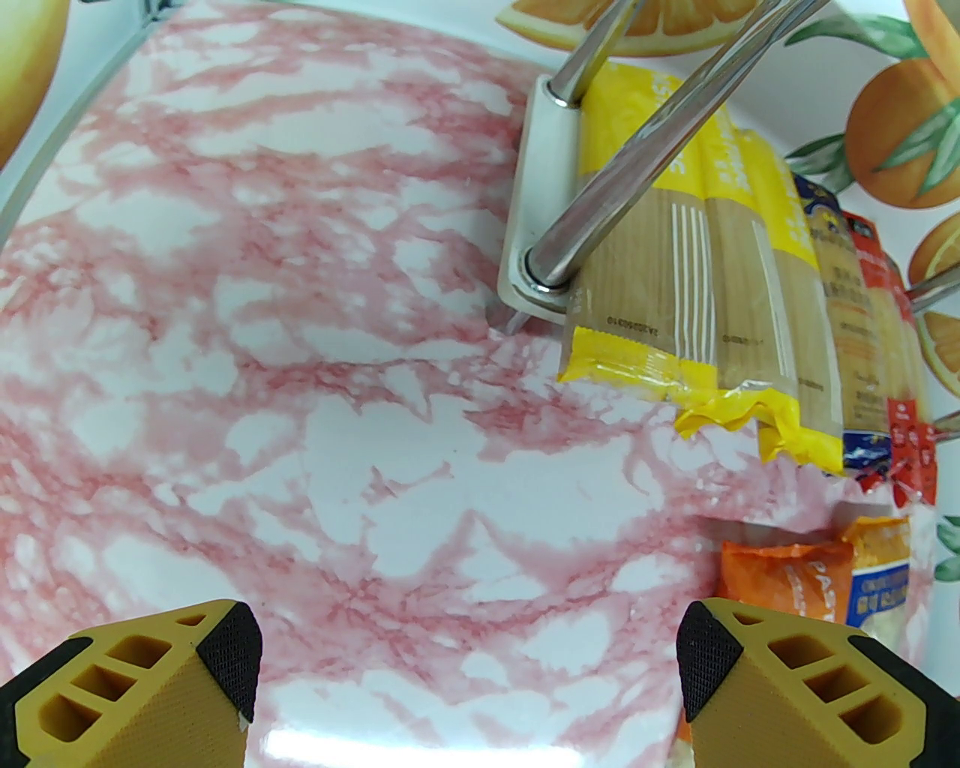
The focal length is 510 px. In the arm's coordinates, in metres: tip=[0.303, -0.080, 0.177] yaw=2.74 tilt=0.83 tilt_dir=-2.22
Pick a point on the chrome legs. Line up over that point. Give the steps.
Chrome legs: at (622, 165)
Where the gripper would land: (356, 575)
Offset right in the image ≈ 0.075 m
Offset up in the image ≈ 0.148 m
Image right, in the arm's axes = (cos(yaw), sin(yaw)) = (cos(2.74), sin(2.74)) = (-0.920, 0.391)
Image up, in the arm's axes = (-sin(yaw), cos(yaw)) = (-0.391, -0.920)
Move = offset right × image right + offset up × image up = 0.075 × (-0.920, 0.391) + 0.148 × (-0.391, -0.920) = (-0.127, -0.107) m
New position = tip + move = (0.303, -0.080) + (-0.127, -0.107) = (0.176, -0.187) m
Distance to move = √((-0.127)² + (-0.107)²) = 0.166 m
Lined up before the move (within 0.02 m)? 0.166 ≥ 0.02, so no
